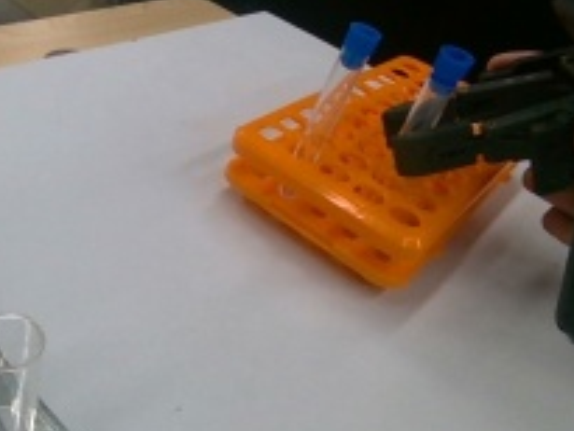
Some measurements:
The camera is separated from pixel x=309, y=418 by 0.273 m.
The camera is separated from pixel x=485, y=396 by 0.318 m.
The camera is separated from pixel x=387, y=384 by 0.303 m.
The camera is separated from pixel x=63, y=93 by 0.419 m.
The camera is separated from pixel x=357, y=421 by 0.281 m.
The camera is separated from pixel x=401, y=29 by 1.221 m.
